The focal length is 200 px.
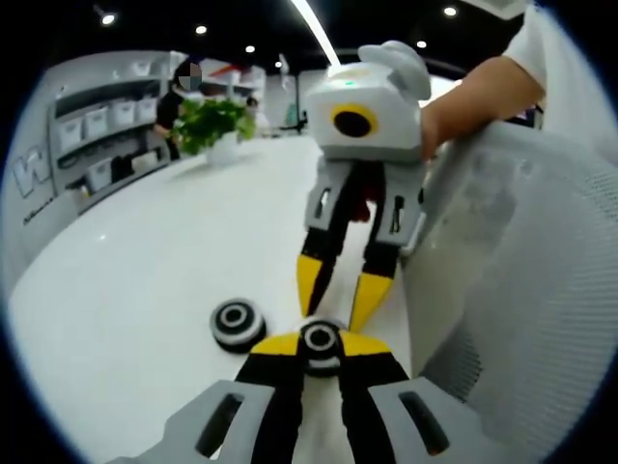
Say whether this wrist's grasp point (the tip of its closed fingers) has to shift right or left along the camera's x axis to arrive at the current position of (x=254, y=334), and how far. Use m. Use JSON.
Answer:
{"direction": "left", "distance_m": 0.045}

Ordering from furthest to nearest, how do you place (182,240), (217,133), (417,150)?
(217,133), (182,240), (417,150)

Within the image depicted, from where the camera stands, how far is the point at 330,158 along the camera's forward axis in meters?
0.153

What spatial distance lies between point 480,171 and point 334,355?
21.6cm

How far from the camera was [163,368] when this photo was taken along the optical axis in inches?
4.05

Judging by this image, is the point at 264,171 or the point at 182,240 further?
the point at 264,171

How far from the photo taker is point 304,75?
12.307 feet

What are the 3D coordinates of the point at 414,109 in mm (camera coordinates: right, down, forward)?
(58, -74, 92)

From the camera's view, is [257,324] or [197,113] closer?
[257,324]

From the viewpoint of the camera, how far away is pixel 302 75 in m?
3.754

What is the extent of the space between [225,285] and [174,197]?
0.396m

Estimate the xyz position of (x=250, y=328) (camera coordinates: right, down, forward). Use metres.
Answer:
(-0.044, 0.062, 0.126)

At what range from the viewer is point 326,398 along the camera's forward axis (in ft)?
0.330

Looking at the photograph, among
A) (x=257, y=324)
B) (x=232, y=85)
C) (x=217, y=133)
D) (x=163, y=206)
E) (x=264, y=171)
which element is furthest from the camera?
(x=232, y=85)

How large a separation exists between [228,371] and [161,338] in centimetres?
7.4

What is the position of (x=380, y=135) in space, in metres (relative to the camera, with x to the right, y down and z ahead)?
(0.039, -0.060, 0.106)

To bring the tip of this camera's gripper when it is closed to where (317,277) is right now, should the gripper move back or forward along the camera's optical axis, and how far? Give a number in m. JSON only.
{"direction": "forward", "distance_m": 0.026}

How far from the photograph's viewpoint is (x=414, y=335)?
0.143 m

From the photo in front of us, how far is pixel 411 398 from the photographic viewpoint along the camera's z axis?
0.163ft

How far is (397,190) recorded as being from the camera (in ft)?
0.419

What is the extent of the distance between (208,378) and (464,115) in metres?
0.341

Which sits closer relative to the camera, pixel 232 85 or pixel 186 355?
pixel 186 355

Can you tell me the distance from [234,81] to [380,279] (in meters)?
3.694

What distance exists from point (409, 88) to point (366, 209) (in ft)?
0.373

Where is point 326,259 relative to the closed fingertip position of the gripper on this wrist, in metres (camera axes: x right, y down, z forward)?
(0.005, -0.043, 0.030)

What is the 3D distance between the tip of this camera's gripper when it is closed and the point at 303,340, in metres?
0.012

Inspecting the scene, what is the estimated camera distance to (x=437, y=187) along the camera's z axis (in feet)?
0.724
